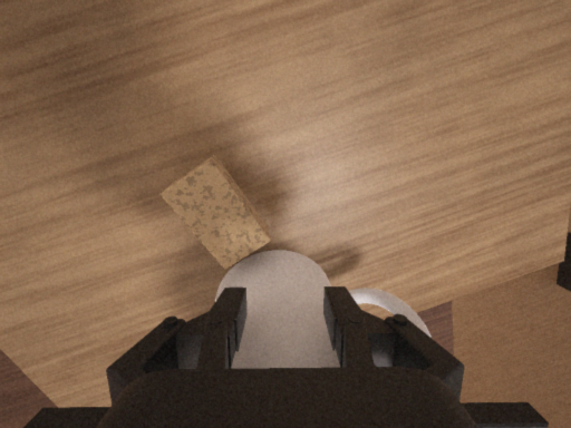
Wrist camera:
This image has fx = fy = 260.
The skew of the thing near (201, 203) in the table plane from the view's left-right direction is 58°.
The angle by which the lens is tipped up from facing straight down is 22°.
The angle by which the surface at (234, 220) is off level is 0°.
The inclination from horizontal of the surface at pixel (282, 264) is 90°.
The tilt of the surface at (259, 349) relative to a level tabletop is 90°.
